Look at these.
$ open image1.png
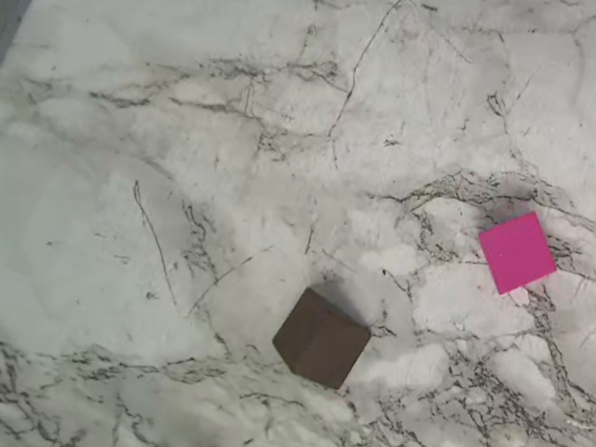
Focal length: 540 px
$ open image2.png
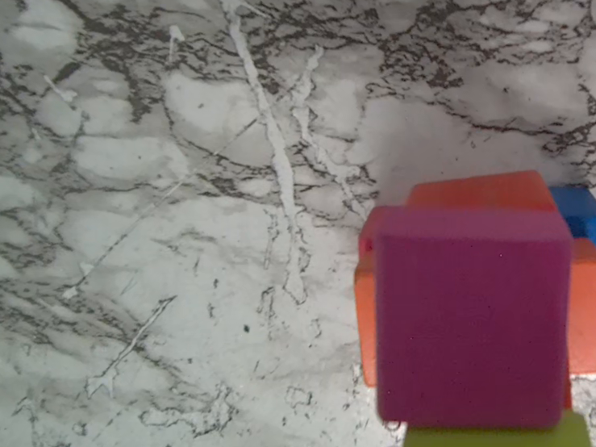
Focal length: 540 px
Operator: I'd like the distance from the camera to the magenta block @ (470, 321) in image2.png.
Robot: It's about 8.0 cm away.
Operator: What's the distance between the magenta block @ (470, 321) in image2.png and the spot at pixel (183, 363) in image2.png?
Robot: 14.5 cm
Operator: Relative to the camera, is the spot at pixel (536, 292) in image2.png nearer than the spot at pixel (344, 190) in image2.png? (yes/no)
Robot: yes
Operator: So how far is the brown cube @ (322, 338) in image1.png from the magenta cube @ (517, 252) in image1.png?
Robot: They're about 9.7 cm apart.
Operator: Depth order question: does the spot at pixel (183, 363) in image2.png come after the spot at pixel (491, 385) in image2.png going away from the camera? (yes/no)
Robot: yes
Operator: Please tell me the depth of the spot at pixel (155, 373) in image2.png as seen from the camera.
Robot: Roughly 21.3 cm from the viewpoint.
